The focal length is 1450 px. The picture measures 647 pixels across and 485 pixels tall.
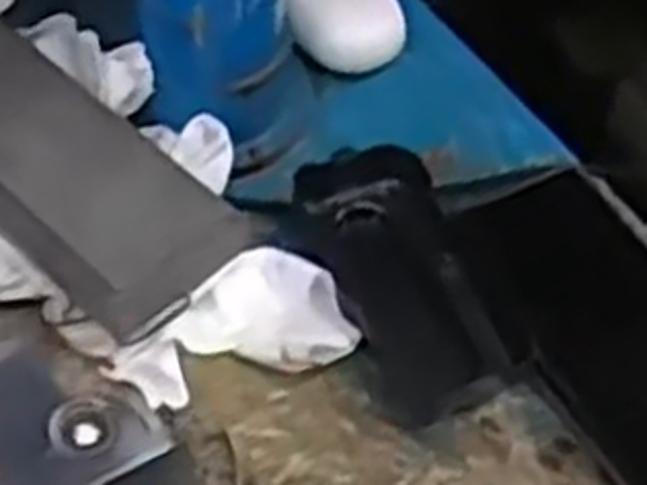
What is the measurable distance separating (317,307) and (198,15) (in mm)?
113

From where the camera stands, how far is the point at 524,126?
1.962 ft

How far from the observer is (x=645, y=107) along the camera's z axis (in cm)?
167.8

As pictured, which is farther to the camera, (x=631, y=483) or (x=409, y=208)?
(x=409, y=208)

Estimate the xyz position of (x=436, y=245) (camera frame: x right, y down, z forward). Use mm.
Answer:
(42, 1, 537)

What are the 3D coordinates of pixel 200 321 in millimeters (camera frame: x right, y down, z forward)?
(-44, 28, 517)

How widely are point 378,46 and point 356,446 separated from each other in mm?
185

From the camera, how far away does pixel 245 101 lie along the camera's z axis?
0.552m

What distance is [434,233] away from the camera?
21.18 inches

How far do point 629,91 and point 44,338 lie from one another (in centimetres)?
126.4

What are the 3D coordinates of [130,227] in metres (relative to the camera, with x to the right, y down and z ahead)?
(-0.063, -0.005, 0.475)

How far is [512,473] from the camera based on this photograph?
498 millimetres

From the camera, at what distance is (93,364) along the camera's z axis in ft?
1.663

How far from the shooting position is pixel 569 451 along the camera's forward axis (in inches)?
19.87

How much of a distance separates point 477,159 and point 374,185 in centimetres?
5.9

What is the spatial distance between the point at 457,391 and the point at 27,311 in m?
0.156

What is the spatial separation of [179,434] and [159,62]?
0.140 metres

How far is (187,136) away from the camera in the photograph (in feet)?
1.782

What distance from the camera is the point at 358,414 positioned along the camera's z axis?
1.664 feet
